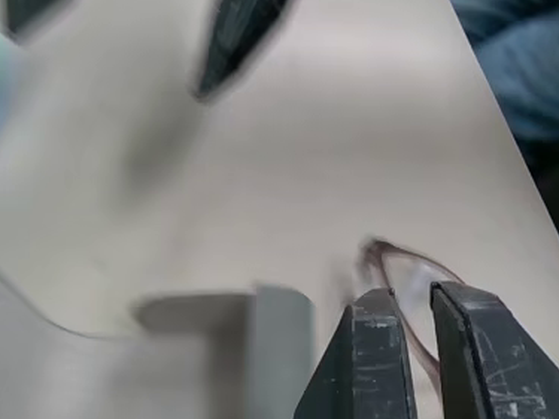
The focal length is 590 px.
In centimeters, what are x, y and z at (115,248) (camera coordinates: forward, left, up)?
(21.7, 5.7, -1.4)

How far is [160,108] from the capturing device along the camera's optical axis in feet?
0.859

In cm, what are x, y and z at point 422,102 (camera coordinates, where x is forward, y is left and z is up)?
(26.2, -6.4, 4.8)

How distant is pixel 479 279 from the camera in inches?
8.10

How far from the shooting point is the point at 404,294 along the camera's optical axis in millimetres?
198

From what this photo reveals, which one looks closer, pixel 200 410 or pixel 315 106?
pixel 200 410

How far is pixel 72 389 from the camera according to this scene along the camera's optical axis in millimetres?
184

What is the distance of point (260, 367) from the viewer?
0.163 meters

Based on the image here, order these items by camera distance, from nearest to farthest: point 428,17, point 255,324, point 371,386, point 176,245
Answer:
point 371,386 → point 255,324 → point 176,245 → point 428,17

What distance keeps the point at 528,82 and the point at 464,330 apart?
0.823 meters

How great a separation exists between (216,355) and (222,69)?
0.291 feet

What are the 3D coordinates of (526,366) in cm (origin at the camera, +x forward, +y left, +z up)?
(6.8, -3.0, -1.9)

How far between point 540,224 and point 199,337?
0.133 metres

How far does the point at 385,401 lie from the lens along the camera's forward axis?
0.213 ft

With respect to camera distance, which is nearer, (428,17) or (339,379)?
(339,379)

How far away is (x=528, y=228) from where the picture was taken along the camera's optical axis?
0.711 ft

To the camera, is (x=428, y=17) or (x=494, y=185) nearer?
(x=494, y=185)

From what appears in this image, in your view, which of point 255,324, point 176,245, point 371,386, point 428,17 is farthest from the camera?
point 428,17

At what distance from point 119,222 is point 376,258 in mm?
95

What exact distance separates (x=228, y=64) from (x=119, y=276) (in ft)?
0.266

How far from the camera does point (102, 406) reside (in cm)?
18.0

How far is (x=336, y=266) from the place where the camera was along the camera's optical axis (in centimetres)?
21.0

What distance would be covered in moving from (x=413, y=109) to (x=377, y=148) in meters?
0.029
